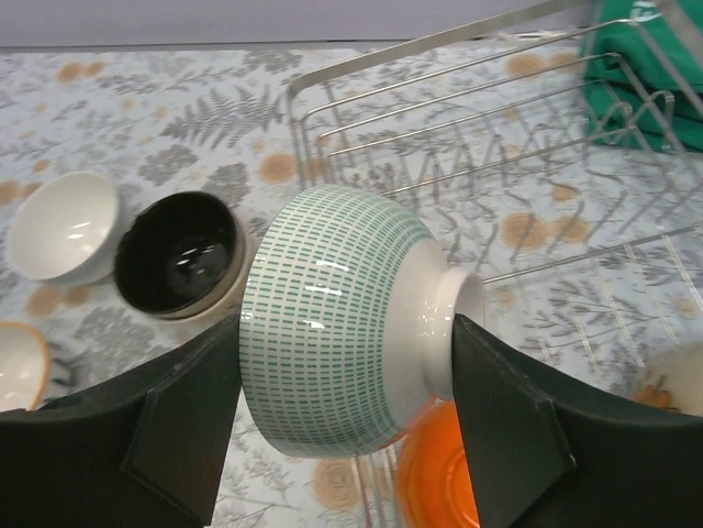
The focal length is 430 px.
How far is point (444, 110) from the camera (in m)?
0.462
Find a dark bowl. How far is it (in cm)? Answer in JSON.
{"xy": [179, 252], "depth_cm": 39.4}
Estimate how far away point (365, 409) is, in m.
0.129
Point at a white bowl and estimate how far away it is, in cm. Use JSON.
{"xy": [67, 228], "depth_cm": 45.0}
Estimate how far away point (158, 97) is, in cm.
55.2
